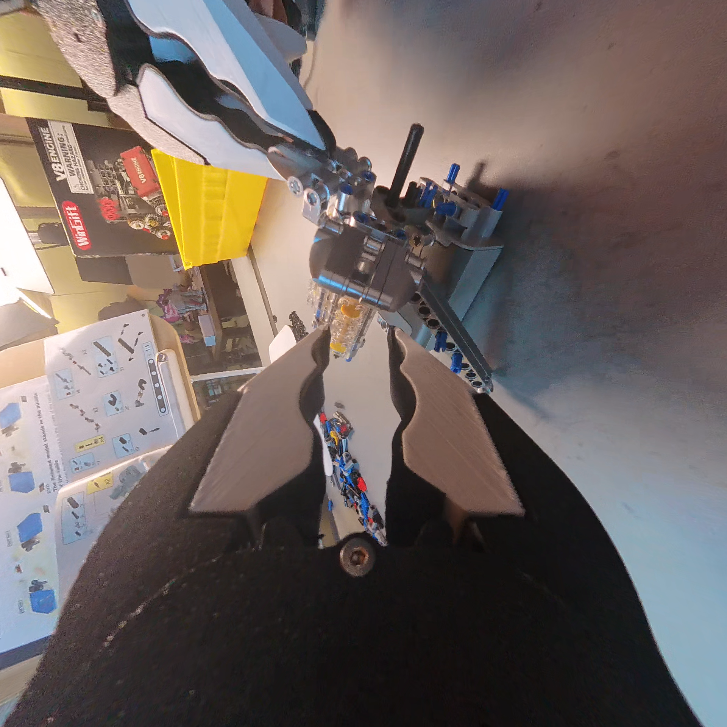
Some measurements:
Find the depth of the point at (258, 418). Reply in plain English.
Depth: 9 cm.
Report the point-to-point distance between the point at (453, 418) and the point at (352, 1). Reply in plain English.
approx 27 cm
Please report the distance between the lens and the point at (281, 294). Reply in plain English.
Approximately 44 cm.
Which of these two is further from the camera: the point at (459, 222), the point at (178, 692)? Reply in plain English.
My answer is the point at (459, 222).
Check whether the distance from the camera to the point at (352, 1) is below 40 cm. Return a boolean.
true
